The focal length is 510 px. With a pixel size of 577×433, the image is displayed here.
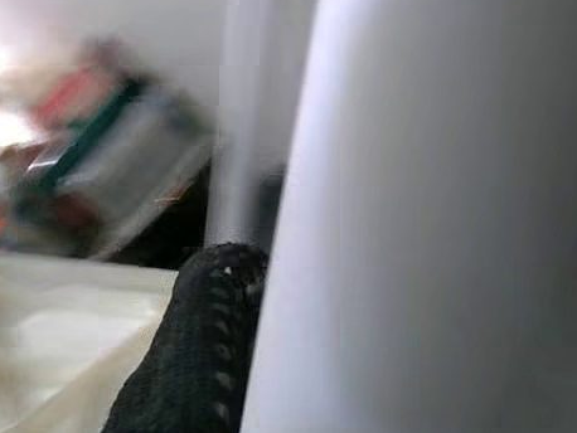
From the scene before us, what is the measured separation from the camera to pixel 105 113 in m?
0.903

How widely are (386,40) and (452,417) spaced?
4.9cm

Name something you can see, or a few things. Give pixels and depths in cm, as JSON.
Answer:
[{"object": "white leg", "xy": [460, 247], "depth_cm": 6.2}]

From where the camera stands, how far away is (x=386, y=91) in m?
0.062

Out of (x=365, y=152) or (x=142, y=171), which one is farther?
(x=142, y=171)

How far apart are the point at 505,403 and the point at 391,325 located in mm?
18

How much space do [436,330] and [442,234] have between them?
1.3cm

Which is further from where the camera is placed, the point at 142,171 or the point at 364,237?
the point at 142,171

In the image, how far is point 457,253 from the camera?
6.3cm

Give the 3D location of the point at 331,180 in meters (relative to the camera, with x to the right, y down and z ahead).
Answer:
(0.006, -0.005, 0.070)

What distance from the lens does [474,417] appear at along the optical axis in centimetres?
6.8

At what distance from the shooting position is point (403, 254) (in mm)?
65

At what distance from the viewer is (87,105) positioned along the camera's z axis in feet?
2.898

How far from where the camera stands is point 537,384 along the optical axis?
0.067m

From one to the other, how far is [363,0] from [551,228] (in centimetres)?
3.5

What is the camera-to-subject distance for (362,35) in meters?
0.064

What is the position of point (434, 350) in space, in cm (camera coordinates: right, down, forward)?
(1.9, 1.8, 6.7)
